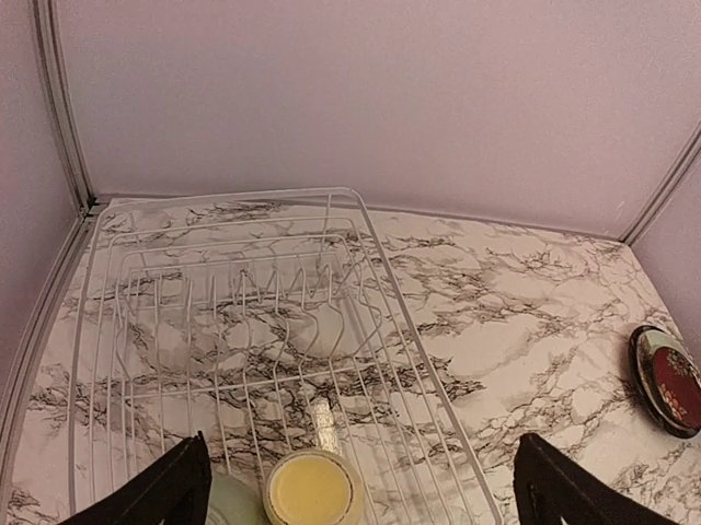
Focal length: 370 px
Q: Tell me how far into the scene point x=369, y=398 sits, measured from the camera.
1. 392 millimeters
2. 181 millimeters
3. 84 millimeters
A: 1.
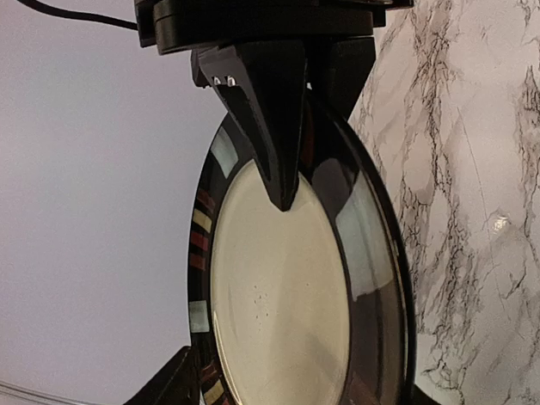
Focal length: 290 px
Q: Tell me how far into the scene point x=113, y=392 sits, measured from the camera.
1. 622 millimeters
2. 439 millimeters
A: 1.
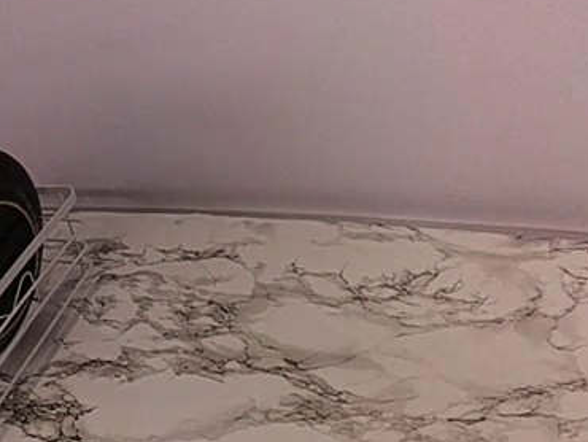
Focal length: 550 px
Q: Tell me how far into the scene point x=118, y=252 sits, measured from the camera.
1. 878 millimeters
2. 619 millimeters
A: 2.
